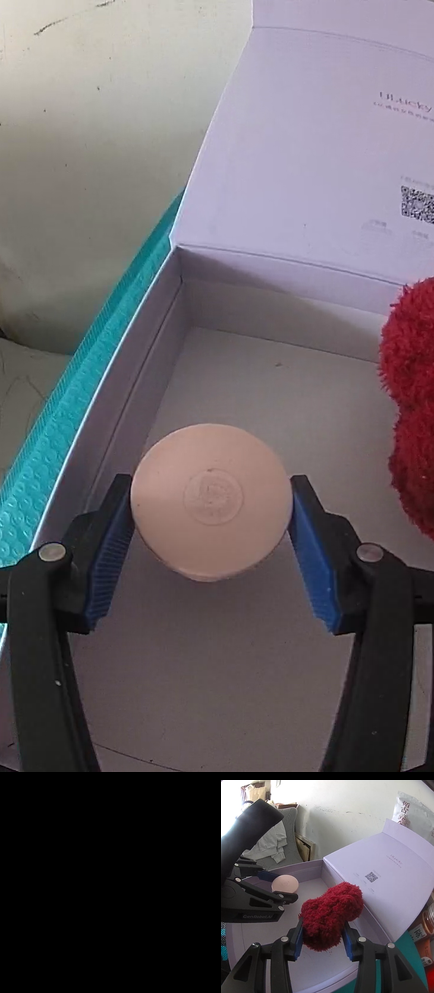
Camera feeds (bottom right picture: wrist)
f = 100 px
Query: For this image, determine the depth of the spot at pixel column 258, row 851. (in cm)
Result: Roughly 58.1 cm.
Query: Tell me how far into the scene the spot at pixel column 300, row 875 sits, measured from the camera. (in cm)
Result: Roughly 23.8 cm.
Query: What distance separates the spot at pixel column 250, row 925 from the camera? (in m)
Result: Roughly 0.145 m.
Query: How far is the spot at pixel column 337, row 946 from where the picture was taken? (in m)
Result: Roughly 0.151 m.
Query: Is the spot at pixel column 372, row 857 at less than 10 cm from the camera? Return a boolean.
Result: False
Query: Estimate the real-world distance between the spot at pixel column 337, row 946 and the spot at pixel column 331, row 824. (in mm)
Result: Roughly 602 mm.
